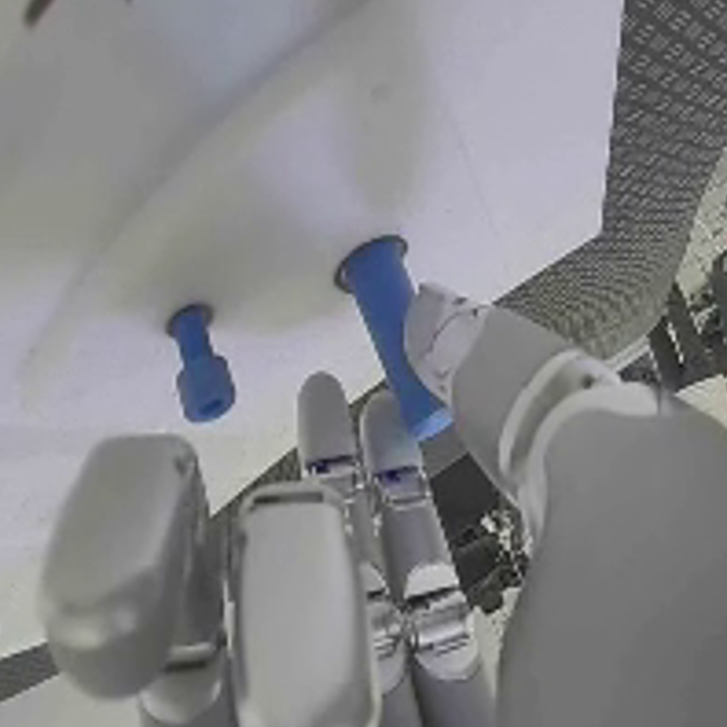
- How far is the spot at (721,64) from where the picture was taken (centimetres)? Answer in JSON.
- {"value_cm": 13.8}
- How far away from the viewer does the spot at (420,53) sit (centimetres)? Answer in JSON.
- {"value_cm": 9.5}
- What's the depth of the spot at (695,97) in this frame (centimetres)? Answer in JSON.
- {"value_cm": 15.1}
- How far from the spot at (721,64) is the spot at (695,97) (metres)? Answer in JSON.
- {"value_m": 0.015}
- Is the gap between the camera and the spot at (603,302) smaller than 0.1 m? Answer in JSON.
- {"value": false}
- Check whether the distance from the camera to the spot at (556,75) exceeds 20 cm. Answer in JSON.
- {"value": false}
